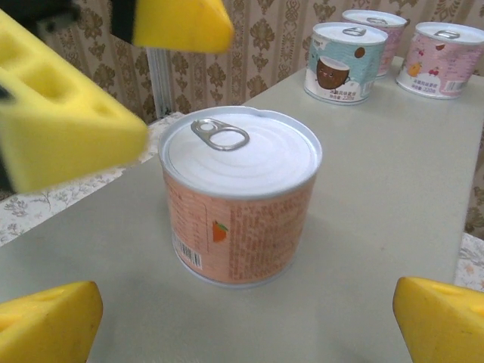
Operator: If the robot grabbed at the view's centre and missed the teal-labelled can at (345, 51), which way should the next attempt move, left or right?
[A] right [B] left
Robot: A
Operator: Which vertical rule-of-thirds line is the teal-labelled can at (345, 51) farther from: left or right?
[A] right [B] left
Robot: B
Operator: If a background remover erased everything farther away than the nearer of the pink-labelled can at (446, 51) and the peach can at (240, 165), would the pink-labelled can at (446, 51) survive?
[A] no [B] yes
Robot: A
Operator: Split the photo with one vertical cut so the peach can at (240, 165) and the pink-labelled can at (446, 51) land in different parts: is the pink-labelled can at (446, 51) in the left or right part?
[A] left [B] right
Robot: B
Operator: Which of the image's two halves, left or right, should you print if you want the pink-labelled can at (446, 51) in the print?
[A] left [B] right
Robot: B
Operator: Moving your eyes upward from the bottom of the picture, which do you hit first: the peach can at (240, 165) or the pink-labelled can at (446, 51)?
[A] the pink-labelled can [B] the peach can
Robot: B
